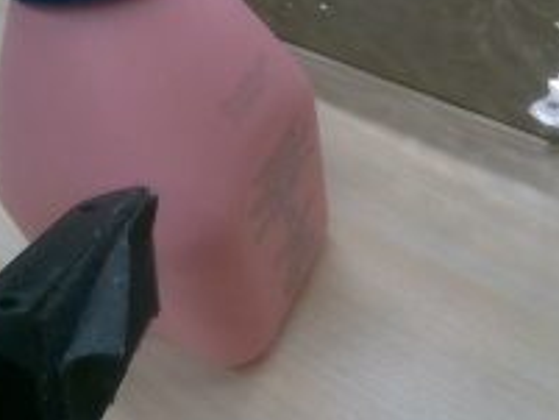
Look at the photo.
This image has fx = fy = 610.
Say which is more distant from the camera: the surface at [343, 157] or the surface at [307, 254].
the surface at [343, 157]
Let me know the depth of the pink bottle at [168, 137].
12.5 cm
